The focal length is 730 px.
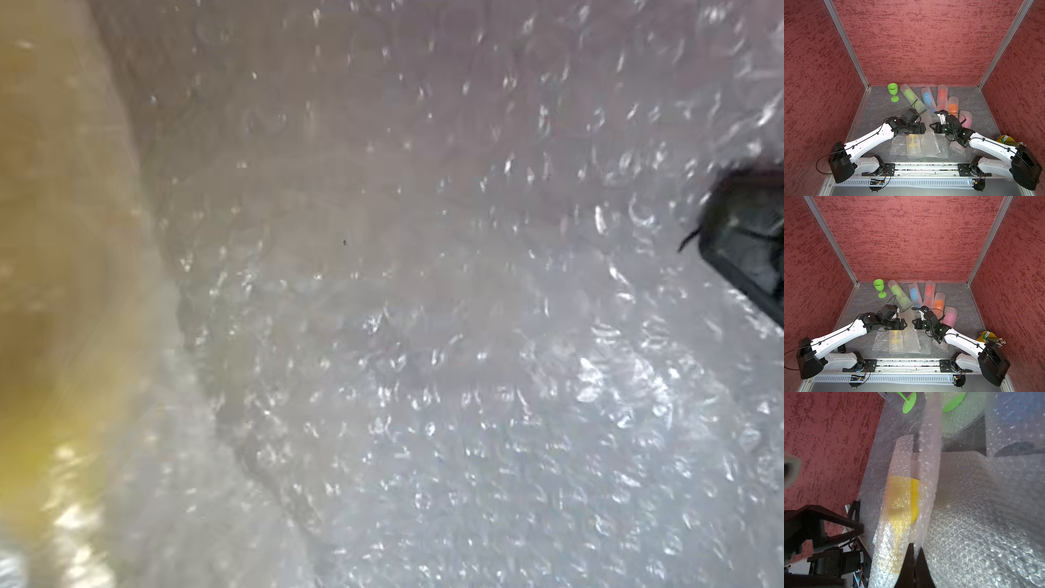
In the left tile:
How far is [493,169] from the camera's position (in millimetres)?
137

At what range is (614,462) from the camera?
155mm

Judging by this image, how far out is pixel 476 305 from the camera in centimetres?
14.7

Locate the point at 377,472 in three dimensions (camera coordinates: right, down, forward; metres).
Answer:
(-0.003, 0.037, 0.169)

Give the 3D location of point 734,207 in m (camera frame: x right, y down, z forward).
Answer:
(0.059, -0.014, 0.121)

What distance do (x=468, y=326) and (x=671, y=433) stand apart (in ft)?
0.155

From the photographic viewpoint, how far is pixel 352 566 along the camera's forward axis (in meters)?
0.180

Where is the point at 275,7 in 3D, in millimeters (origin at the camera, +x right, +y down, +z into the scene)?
(-22, -53, 141)

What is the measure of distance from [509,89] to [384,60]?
0.025m

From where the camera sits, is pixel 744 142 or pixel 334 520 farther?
pixel 334 520

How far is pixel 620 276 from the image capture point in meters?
0.139

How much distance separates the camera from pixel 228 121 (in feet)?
0.498

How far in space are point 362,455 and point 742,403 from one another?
0.082 m

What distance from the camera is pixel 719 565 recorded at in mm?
160

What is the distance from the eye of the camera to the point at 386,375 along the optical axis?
159 millimetres

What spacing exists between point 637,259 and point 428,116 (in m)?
0.048

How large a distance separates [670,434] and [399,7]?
9.8 centimetres

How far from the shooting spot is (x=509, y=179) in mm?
137

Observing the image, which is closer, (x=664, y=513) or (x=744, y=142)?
(x=744, y=142)

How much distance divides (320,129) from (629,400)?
81mm
